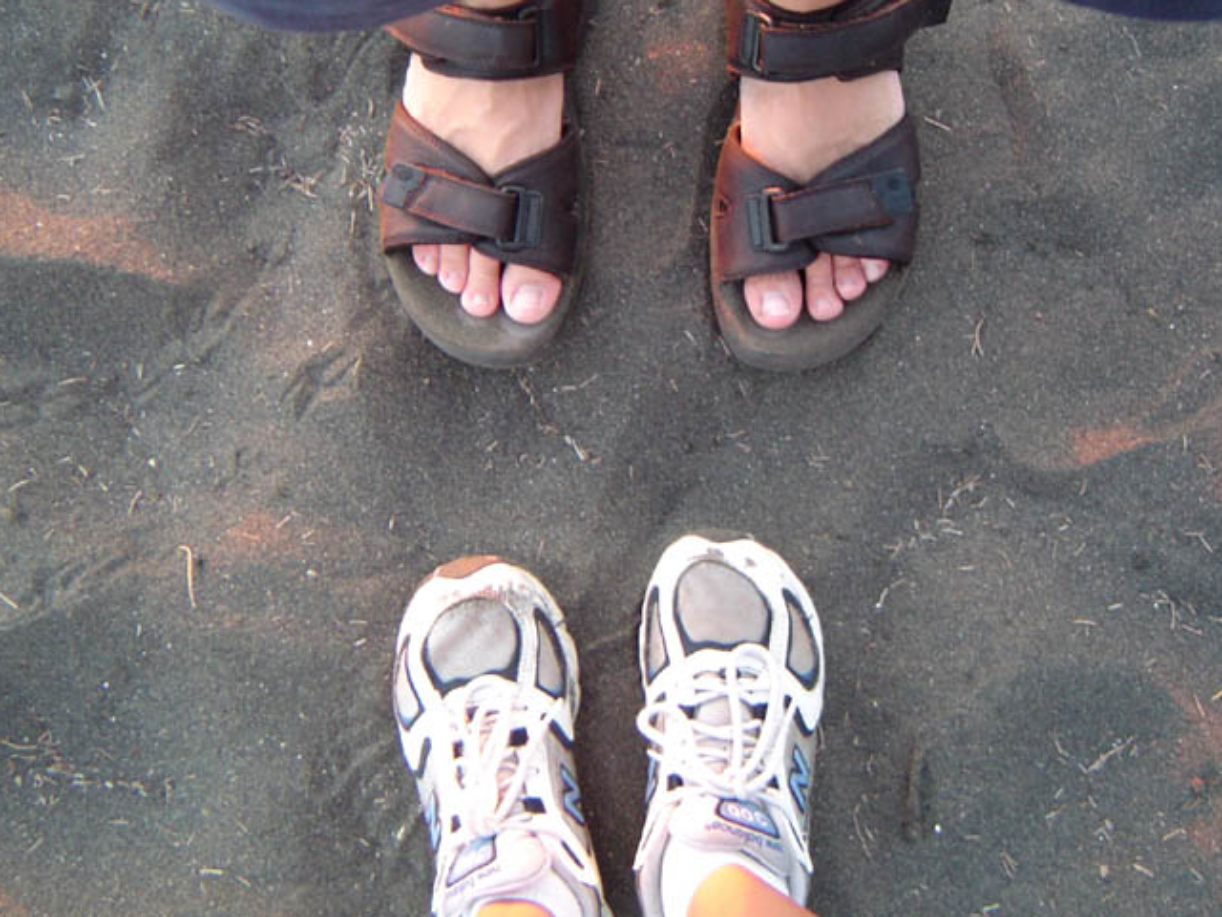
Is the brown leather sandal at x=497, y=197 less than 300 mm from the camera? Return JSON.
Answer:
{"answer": false}
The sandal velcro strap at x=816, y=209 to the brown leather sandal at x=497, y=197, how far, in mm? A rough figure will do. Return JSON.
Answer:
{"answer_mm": 172}
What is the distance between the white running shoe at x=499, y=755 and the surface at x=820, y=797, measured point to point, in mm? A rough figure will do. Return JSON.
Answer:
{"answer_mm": 181}
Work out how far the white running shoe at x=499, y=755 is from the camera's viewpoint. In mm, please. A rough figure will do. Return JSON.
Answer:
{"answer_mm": 598}
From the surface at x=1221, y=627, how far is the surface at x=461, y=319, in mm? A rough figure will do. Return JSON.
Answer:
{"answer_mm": 459}
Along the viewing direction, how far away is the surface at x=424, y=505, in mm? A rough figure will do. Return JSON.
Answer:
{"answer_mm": 632}
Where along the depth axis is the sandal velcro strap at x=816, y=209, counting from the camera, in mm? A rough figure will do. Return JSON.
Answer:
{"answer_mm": 593}
